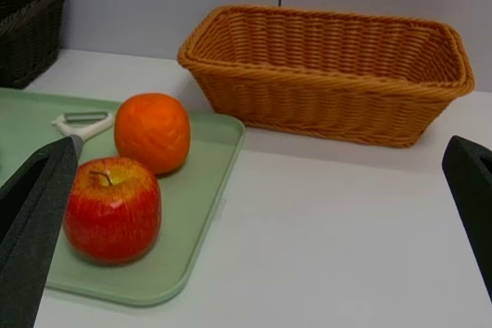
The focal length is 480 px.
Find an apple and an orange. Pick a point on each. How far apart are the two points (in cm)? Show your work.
Apple: at (113, 209), depth ≈ 33.7 cm
Orange: at (152, 123), depth ≈ 42.8 cm
Gap across the image ≈ 7.2 cm
Depth gap = 42.8 - 33.7 = 9.1 cm
Total distance = sqrt(gap across the image^2 + depth gap^2) = sqrt(7.2^2 + 9.1^2) = 11.6 cm
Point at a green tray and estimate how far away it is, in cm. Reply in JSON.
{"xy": [142, 283], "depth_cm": 36.4}
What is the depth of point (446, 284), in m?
0.361
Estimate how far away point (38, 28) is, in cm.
61.8
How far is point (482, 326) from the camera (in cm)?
33.1
